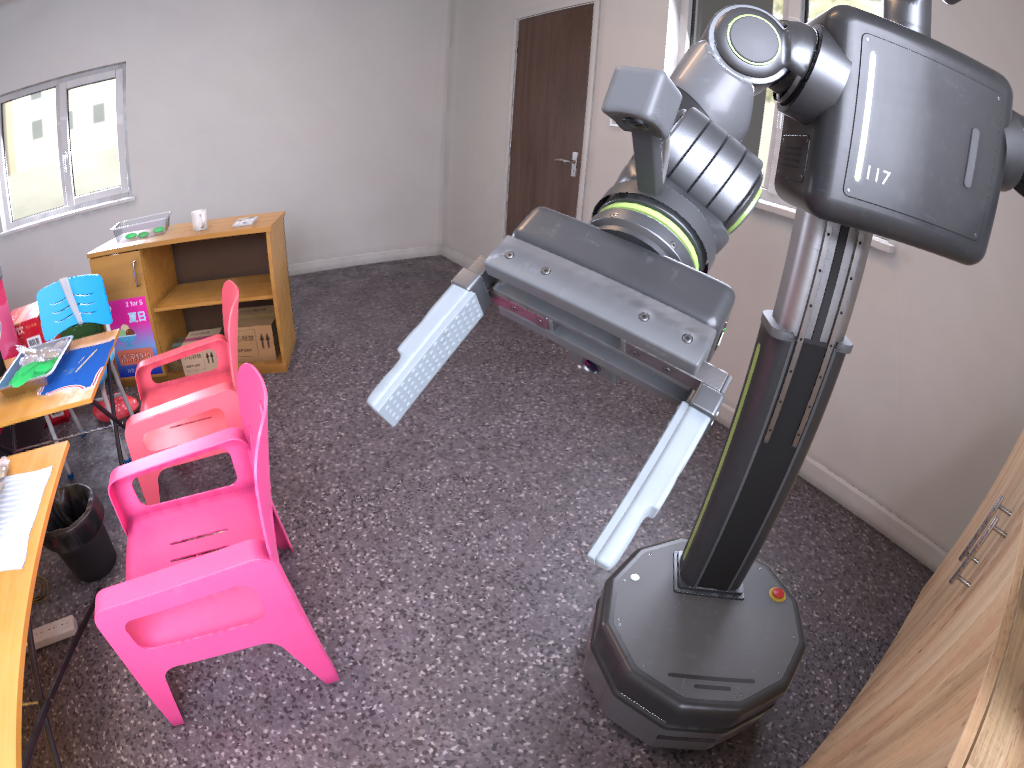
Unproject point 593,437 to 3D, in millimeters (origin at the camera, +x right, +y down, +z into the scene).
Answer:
(341, 224, 2038)

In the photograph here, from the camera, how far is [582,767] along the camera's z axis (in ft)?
2.86

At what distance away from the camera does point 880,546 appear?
145.5 cm

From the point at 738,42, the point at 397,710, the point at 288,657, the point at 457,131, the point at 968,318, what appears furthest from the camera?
the point at 457,131

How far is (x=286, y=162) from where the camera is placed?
3348 millimetres

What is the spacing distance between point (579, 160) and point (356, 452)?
2003 mm

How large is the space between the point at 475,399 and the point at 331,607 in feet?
3.99

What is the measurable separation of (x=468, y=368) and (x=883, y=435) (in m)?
1.94

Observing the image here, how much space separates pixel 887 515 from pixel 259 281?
3.12 meters

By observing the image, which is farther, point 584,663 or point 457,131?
point 457,131

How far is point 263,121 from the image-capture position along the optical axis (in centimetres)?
309.0

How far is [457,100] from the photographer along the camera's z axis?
3.63m

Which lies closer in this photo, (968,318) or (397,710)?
(397,710)

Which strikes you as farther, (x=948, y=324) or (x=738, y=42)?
(x=948, y=324)

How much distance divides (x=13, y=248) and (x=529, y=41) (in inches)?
163.36

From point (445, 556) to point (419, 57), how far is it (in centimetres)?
389.2

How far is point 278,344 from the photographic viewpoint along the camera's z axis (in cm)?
241.3

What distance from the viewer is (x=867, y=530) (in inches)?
60.48

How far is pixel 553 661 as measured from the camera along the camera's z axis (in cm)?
113.2

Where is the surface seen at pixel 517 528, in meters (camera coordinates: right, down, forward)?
(0.018, 0.470, 1.559)

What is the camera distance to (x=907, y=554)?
4.602 ft

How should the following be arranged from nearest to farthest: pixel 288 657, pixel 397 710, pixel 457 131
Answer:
pixel 397 710 < pixel 288 657 < pixel 457 131

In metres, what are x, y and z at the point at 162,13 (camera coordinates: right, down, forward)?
(-2.548, -2.701, 2.216)
